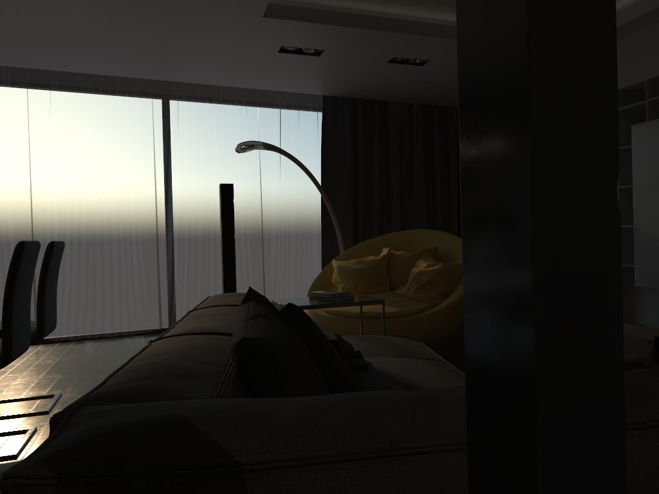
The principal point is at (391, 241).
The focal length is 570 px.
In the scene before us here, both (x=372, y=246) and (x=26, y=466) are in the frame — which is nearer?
(x=26, y=466)

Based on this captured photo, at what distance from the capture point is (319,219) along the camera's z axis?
6.62 metres

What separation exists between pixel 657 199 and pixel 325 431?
414cm

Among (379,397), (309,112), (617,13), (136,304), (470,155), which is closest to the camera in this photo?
(470,155)

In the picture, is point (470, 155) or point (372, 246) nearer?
point (470, 155)

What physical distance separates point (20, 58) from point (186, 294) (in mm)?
2634

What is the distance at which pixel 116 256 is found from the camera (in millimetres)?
5699

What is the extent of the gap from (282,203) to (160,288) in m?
1.59

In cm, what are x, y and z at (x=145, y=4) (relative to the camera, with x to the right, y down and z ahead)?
(-161, -155, 371)

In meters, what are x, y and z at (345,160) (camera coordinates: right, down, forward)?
(-0.52, -0.92, 6.40)

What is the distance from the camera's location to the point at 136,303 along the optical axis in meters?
5.79

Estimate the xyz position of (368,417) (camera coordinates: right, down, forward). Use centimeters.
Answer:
(-3, 25, 80)

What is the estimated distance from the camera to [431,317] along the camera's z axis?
4218 millimetres

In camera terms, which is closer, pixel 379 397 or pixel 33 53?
pixel 379 397

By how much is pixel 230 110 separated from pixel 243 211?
1111 millimetres

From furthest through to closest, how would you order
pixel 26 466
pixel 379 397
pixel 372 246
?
pixel 372 246
pixel 379 397
pixel 26 466

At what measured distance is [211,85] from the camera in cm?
612

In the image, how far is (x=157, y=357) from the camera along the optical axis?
1285 millimetres

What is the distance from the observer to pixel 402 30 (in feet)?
14.3

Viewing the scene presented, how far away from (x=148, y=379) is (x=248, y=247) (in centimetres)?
534

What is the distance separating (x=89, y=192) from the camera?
18.4 ft

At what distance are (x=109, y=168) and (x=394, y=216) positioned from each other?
3.06 m

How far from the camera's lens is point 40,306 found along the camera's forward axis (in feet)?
10.4
